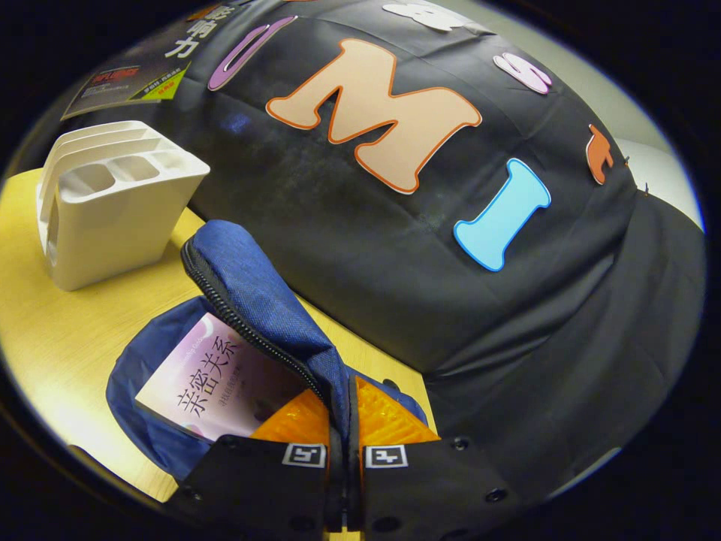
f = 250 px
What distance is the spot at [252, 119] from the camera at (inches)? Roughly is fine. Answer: approx. 16 inches
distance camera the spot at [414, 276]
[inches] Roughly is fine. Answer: approx. 20 inches
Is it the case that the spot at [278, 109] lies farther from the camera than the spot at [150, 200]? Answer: yep
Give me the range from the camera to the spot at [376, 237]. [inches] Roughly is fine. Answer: approx. 19 inches
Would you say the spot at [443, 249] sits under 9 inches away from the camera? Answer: nope
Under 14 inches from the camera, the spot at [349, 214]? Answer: nope
